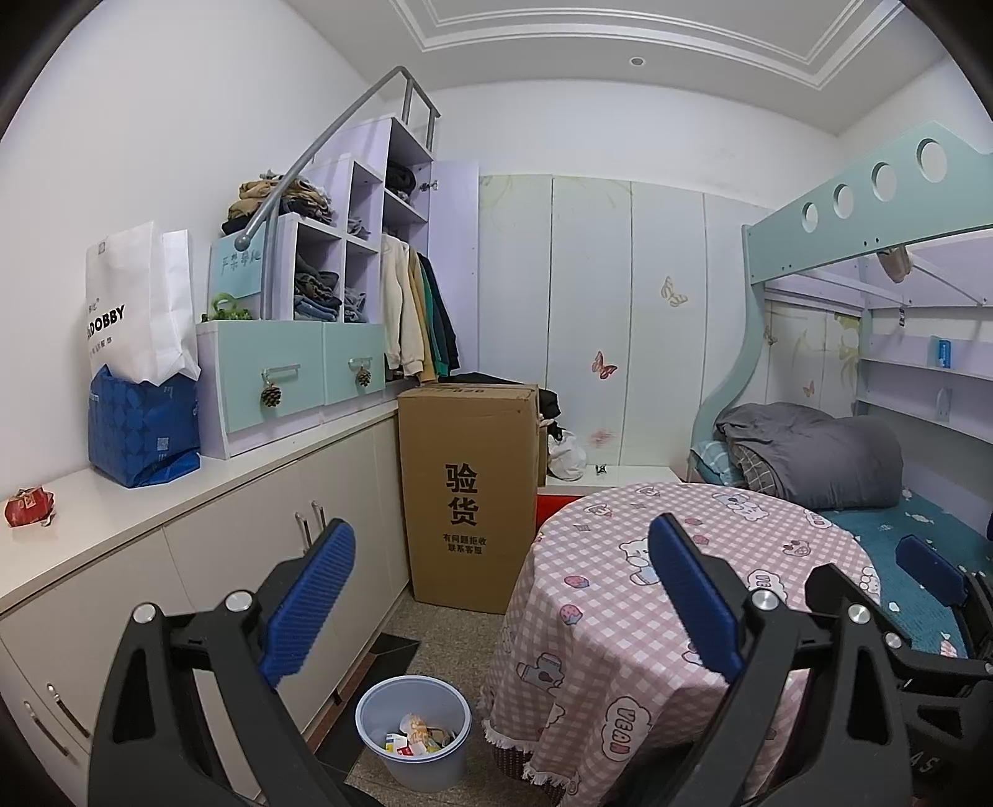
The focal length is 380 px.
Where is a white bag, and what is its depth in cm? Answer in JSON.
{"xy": [566, 458], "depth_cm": 165.5}
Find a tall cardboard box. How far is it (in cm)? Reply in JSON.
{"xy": [467, 441], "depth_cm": 120.5}
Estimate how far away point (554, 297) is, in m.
1.77
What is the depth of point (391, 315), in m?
1.31
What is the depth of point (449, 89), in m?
1.63
